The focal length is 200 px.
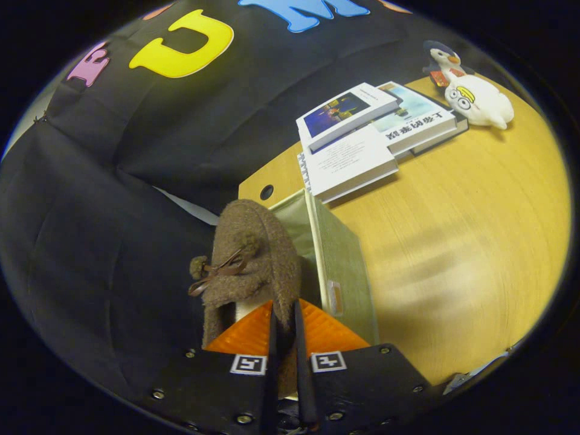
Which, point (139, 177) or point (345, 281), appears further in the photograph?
point (139, 177)

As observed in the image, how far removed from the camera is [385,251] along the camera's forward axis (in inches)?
11.22

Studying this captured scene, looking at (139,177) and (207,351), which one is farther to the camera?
(139,177)

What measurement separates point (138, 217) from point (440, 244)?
3.189 ft

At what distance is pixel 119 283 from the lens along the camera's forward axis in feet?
1.626

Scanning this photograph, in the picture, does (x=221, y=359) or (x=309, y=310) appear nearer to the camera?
(x=221, y=359)

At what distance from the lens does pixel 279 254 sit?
159mm

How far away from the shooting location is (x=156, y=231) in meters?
0.715

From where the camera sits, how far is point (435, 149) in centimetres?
28.7

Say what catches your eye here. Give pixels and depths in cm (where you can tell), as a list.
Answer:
- light wooden table [465,241]
- open green storage box [341,266]: 20.4 cm
- brown fuzzy shoe [253,260]: 16.3 cm

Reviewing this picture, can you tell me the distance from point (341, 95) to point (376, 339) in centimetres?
60.8

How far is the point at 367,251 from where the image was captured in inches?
12.07

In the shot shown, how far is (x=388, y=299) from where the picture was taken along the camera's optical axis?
0.247 metres

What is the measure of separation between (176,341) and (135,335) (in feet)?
0.610

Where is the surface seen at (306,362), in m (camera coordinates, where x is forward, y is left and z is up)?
(0.063, -0.008, -0.072)

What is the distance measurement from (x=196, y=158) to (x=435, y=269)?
0.841 m

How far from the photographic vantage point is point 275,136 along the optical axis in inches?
25.96

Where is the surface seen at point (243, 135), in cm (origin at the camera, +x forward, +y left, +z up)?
(64.8, 16.4, 34.1)
